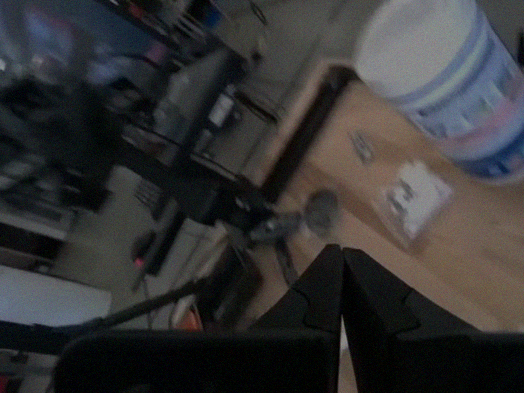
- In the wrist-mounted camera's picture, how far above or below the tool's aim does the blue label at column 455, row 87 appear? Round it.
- up 4 cm
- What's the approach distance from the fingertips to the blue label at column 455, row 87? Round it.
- 20 cm
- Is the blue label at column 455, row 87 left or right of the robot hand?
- right
